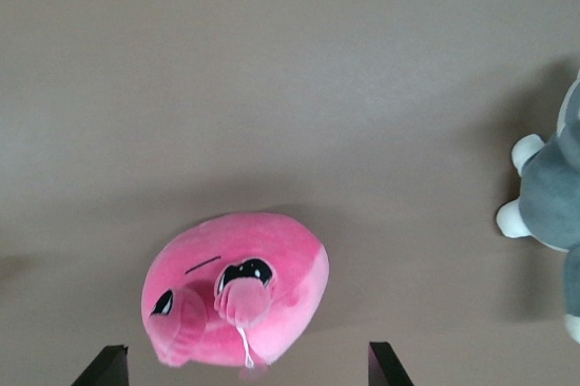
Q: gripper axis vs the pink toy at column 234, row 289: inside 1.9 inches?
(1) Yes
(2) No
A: (1)
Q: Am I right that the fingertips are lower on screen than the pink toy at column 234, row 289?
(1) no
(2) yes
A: (2)
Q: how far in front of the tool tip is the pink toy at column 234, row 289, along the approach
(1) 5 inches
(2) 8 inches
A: (1)
